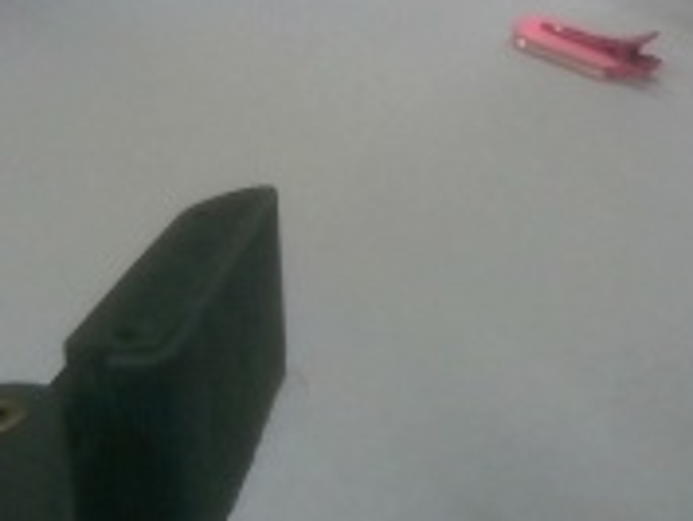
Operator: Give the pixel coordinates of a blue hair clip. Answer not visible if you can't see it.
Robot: not visible
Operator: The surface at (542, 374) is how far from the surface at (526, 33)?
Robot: 13.1 centimetres
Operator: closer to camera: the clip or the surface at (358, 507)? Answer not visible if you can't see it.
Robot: the surface at (358, 507)
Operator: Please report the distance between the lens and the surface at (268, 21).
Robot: 30.5 centimetres
